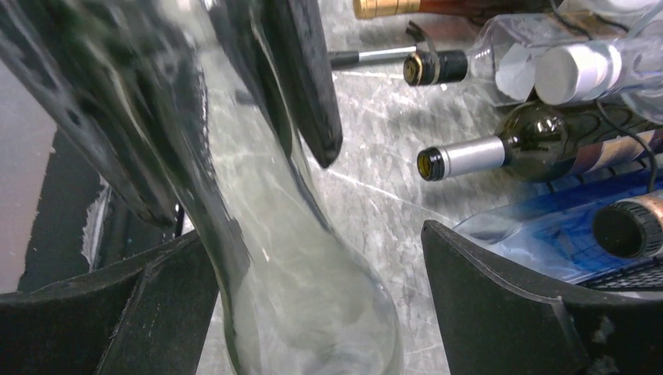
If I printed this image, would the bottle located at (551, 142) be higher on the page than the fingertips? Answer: yes
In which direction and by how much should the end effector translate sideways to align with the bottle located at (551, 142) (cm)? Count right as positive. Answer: +18.6
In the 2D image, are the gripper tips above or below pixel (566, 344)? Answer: above
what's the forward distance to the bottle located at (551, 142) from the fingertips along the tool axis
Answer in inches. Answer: 5.1
